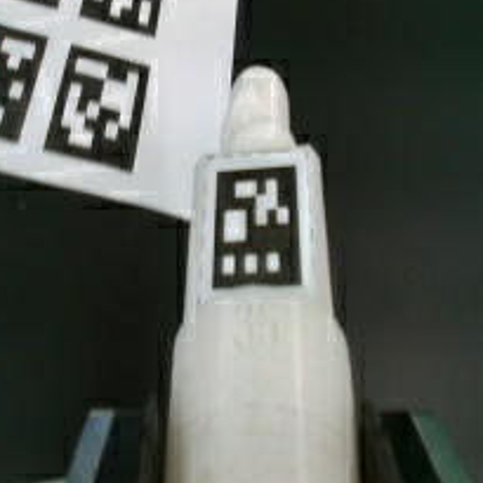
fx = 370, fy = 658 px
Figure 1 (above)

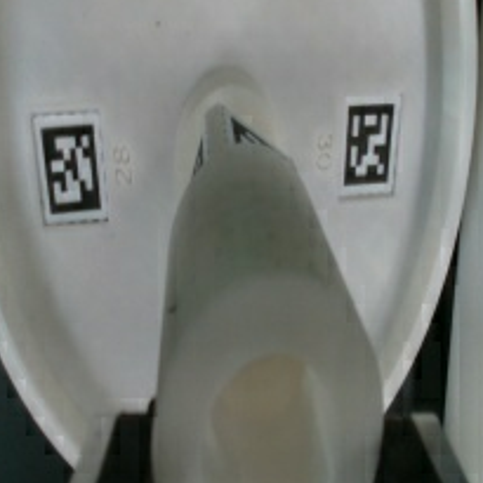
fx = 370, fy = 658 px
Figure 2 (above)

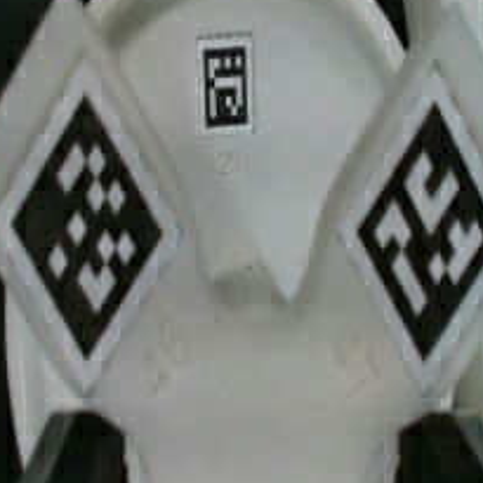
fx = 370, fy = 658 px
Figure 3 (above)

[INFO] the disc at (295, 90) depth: 17.3 cm.
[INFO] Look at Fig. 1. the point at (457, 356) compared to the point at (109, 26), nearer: The point at (457, 356).
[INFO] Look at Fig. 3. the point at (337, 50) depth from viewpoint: 17.7 cm.
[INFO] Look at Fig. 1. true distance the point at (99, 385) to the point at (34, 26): 13.5 cm.
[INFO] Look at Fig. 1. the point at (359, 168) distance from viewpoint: 22.6 cm.
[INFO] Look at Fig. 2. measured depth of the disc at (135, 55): 14.8 cm.
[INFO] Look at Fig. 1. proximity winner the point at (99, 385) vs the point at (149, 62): The point at (99, 385).
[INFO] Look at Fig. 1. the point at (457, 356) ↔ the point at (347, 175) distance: 8.0 cm.
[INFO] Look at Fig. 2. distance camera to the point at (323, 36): 15.6 cm.
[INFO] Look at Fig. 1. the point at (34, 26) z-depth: 22.1 cm.
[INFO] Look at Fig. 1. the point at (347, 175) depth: 22.4 cm.
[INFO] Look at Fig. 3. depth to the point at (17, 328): 15.6 cm.
